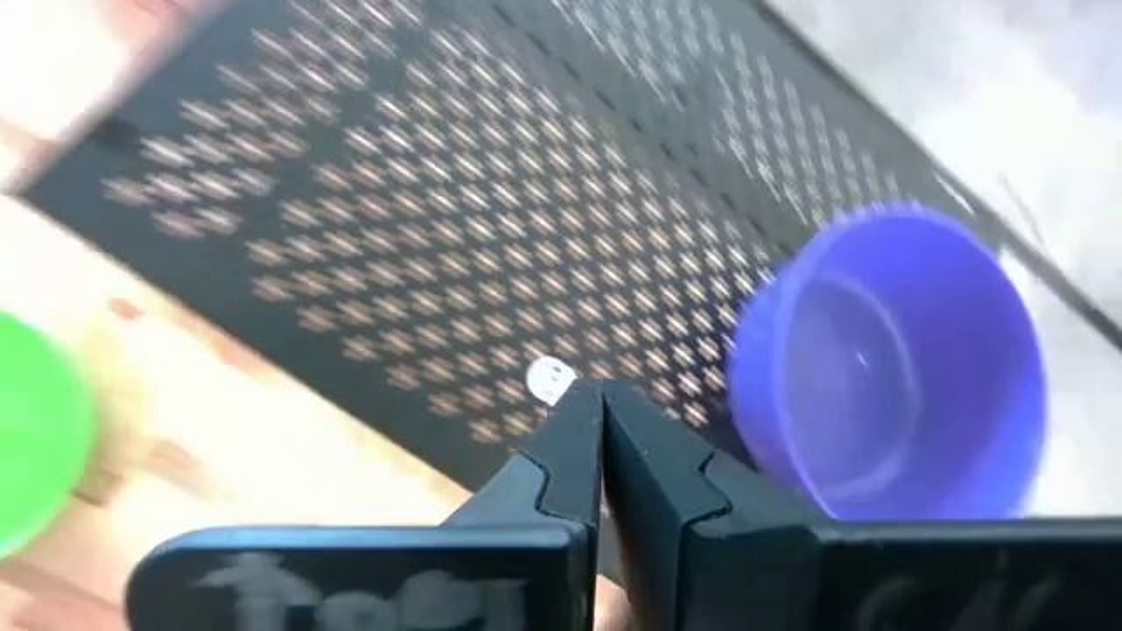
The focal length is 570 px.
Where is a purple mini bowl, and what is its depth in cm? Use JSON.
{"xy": [886, 370], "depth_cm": 23.8}
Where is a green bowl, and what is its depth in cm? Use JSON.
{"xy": [44, 395], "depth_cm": 24.9}
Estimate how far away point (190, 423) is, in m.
0.29
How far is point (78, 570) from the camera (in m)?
0.27
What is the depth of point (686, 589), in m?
0.06
